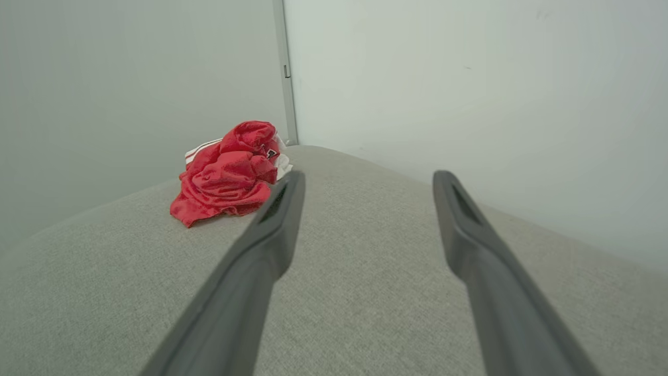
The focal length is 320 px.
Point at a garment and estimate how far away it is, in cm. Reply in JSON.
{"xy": [231, 174], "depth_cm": 39.2}
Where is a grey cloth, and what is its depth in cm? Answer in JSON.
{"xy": [370, 339], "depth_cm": 24.6}
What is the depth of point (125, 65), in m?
0.638
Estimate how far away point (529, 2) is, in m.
0.479
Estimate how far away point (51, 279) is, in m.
0.320
